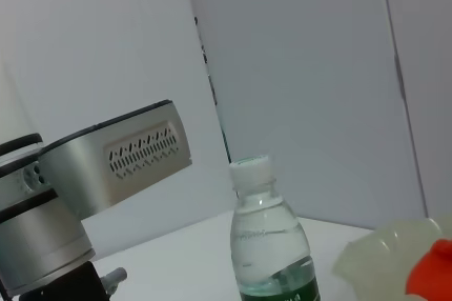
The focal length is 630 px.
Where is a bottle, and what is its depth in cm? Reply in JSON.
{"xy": [278, 299], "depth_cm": 46.3}
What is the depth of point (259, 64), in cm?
90.5
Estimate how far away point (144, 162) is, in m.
0.389
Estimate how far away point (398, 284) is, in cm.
58.6
